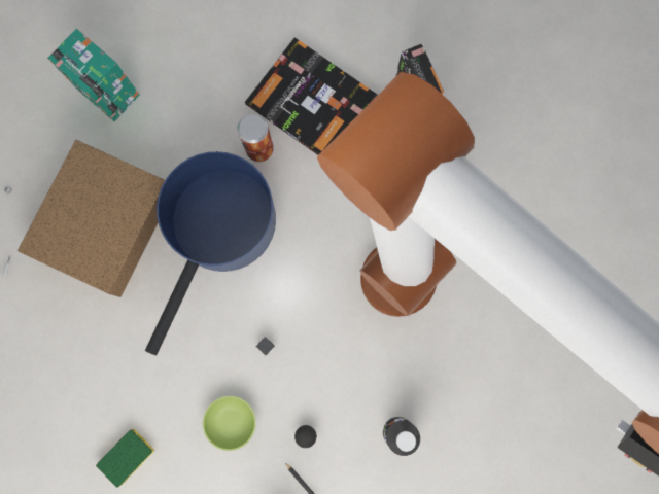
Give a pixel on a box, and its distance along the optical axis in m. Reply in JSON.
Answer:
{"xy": [95, 219], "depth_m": 1.331}

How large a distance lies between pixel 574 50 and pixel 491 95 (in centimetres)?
18.4

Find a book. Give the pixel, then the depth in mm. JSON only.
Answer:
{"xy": [309, 97], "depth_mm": 1429}

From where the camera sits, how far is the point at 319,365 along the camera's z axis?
1370 millimetres

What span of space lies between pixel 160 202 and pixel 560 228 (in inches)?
28.77

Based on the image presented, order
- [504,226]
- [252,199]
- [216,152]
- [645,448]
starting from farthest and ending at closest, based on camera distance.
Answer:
1. [252,199]
2. [216,152]
3. [645,448]
4. [504,226]

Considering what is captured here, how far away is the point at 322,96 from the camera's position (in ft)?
4.689

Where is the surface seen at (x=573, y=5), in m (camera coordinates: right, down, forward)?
(0.473, -0.469, 1.469)

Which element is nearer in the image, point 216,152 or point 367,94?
point 216,152

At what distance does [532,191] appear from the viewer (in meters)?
1.415

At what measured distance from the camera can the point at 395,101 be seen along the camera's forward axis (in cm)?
70.2

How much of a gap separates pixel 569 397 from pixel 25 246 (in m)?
1.005

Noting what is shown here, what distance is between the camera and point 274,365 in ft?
4.495

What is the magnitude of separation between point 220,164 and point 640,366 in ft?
2.784

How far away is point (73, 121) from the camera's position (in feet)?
4.715

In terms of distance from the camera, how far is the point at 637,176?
1419 mm

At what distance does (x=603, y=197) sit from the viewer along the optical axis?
1.414m

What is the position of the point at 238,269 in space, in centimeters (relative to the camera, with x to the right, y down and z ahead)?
(-16.8, 4.1, 139.0)

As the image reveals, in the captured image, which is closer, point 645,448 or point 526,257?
point 526,257

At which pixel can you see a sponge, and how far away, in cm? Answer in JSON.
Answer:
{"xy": [125, 458], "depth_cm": 132.4}
